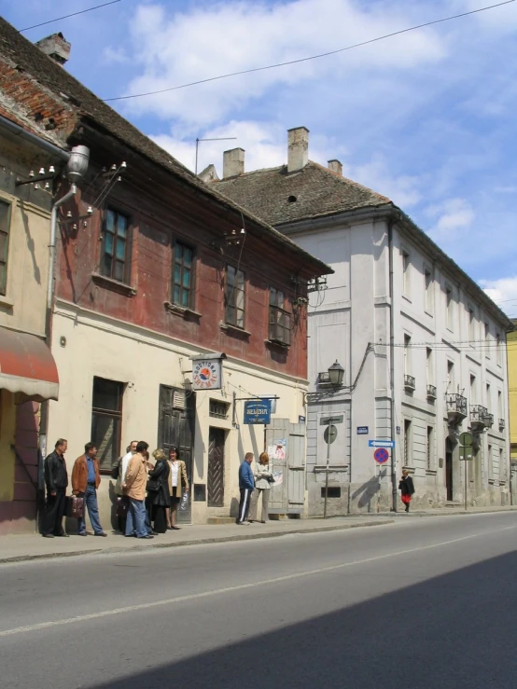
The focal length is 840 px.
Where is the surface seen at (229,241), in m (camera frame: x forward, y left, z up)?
(20.66, 0.73, 2.53)

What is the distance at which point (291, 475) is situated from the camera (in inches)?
855

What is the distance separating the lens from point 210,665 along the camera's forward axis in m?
5.26

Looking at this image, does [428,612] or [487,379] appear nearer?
[428,612]

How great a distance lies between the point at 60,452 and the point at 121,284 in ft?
13.6

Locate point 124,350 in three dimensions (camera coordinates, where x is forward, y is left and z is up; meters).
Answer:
(16.97, 2.71, -0.11)

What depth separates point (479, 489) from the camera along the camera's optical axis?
1661 inches

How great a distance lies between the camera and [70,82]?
20.6 metres

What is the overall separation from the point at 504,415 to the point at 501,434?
5.14 feet

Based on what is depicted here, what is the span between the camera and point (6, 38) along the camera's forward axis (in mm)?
18828

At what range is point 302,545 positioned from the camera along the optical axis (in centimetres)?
1433

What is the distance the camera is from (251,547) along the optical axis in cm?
1402

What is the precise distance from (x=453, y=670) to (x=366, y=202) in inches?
1110

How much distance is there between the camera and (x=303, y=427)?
22.8 metres

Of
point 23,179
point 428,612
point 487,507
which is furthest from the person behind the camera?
point 487,507

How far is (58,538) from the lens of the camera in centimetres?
1389

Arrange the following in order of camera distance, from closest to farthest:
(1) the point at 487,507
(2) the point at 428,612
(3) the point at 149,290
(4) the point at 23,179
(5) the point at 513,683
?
(5) the point at 513,683
(2) the point at 428,612
(4) the point at 23,179
(3) the point at 149,290
(1) the point at 487,507

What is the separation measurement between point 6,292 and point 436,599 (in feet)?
30.8

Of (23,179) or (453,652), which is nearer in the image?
(453,652)

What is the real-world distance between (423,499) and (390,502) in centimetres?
374

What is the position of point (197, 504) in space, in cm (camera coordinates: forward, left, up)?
(1892, 138, -363)

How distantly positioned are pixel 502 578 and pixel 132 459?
23.4ft

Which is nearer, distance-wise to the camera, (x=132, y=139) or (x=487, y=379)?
(x=132, y=139)
